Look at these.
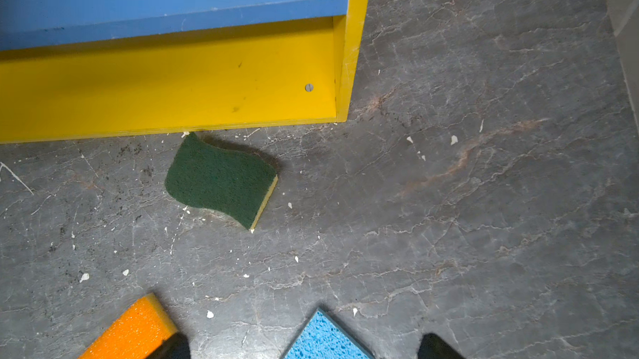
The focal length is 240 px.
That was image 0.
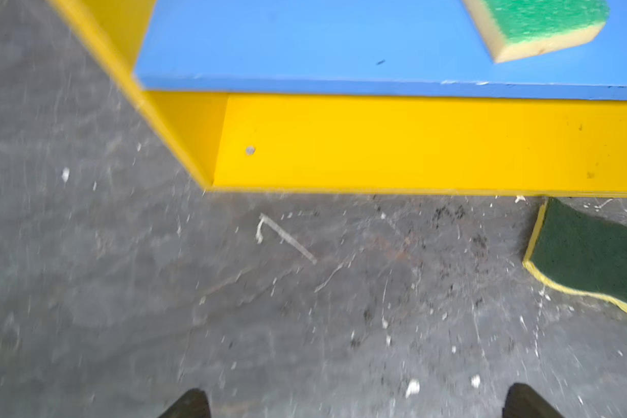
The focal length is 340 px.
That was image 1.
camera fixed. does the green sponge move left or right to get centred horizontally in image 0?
right

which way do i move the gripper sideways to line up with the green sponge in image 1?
right

